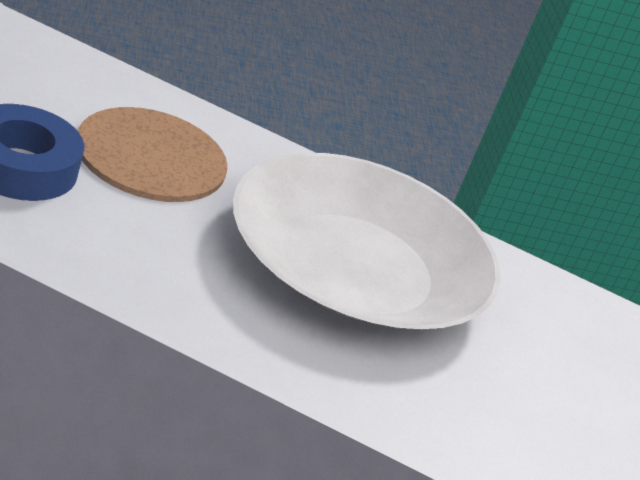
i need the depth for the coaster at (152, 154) The coaster at (152, 154) has a depth from the camera of 0.777 m.
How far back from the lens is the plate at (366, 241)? The range from the camera to the plate at (366, 241) is 0.772 m.
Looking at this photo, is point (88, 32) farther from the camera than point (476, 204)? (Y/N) Y
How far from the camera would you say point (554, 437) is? The camera sees point (554, 437) at a depth of 0.689 m.
